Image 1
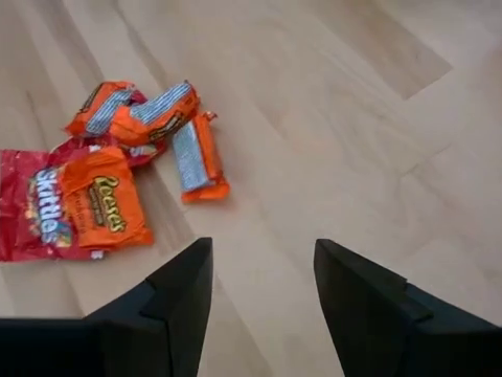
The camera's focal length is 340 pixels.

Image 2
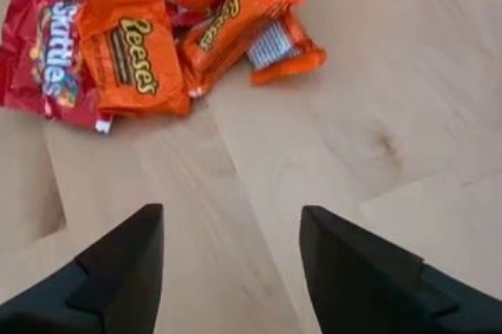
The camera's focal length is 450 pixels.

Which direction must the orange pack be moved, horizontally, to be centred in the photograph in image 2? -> right
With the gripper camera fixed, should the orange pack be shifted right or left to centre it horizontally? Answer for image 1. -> right
